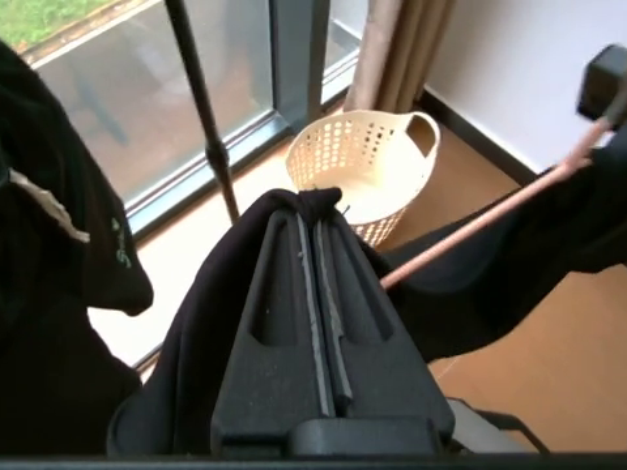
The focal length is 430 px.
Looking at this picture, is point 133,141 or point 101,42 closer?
point 101,42

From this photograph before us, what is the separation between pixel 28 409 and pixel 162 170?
1.184 meters

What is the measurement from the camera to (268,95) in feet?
5.178

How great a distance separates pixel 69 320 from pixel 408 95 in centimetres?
131.5

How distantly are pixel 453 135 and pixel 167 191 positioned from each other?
1.111 meters

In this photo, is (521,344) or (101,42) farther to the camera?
(521,344)

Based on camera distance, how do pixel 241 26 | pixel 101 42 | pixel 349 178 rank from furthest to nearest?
1. pixel 349 178
2. pixel 241 26
3. pixel 101 42

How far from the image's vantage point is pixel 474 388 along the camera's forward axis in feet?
4.222

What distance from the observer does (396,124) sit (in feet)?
4.271

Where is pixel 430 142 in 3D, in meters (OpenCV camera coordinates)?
(0.337, -0.271, 1.278)

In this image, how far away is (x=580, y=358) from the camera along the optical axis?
1.337 metres

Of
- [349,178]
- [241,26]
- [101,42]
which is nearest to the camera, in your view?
[101,42]

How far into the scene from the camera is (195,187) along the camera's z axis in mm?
1523

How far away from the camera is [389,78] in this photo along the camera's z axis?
54.58 inches

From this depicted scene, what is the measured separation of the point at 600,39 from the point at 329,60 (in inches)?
36.33

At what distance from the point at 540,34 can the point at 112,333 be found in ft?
5.058

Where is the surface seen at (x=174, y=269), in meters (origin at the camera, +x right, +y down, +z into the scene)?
(-0.481, 0.118, 1.422)

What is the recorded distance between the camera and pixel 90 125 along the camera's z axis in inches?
45.63

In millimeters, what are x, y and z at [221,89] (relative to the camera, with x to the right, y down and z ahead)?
(-310, -488, 1392)

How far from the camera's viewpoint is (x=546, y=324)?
138.3 centimetres

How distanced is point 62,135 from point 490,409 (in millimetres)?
1280

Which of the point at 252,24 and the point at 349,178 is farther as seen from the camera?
the point at 349,178

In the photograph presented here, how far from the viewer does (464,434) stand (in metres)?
0.991
